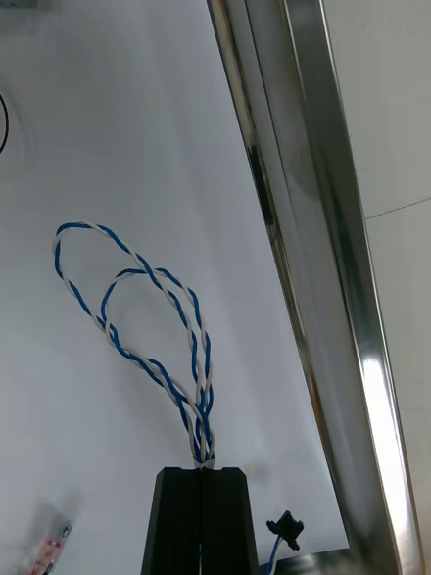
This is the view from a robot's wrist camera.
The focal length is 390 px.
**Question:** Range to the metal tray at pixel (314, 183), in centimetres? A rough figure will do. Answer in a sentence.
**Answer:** The metal tray at pixel (314, 183) lies at roughly 12 cm from the camera.

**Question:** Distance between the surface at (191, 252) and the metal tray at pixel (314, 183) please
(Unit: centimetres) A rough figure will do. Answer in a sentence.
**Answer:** The metal tray at pixel (314, 183) lies at a distance from the surface at (191, 252) of about 5 cm.

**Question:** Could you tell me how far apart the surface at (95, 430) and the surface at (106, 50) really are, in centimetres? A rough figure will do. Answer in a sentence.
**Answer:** The straight-line distance between the surface at (95, 430) and the surface at (106, 50) is 14 cm.

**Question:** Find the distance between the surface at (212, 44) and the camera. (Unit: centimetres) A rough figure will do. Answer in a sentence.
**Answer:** In camera coordinates, the surface at (212, 44) has a depth of 13 cm.

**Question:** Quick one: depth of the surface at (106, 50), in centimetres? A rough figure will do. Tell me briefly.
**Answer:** The surface at (106, 50) sits 13 cm from the camera.

